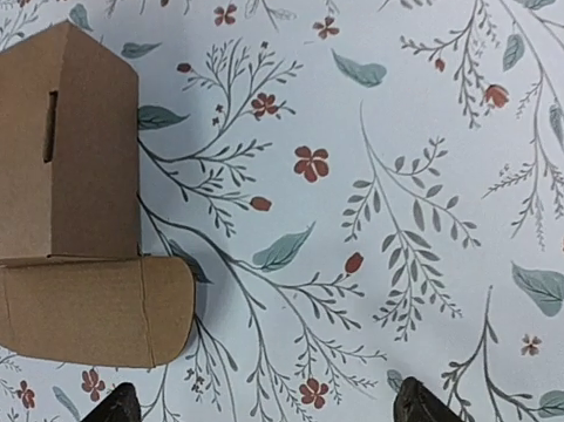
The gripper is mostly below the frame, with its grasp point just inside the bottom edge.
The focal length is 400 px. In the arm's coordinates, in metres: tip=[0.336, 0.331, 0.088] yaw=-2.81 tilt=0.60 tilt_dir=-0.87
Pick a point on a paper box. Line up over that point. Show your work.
Paper box: at (32, 183)
Where the gripper would land: (309, 337)
Offset right in the picture ≈ -0.095 m
Offset up in the picture ≈ 0.065 m
Picture right, in the arm's axes = (cos(yaw), sin(yaw)) = (cos(-2.81), sin(-2.81)) = (-0.946, -0.326)
Picture up, in the arm's axes = (-sin(yaw), cos(yaw)) = (0.326, -0.946)
Move = offset right × picture right + offset up × picture up = -0.095 × (-0.946, -0.326) + 0.065 × (0.326, -0.946) = (0.111, -0.031) m
Target = tip + move = (0.336, 0.331) + (0.111, -0.031) = (0.447, 0.300) m
Length of the move = √(0.111² + (-0.031)²) = 0.115 m
Lined up before the move (within 0.02 m)? 0.115 ≥ 0.02, so no
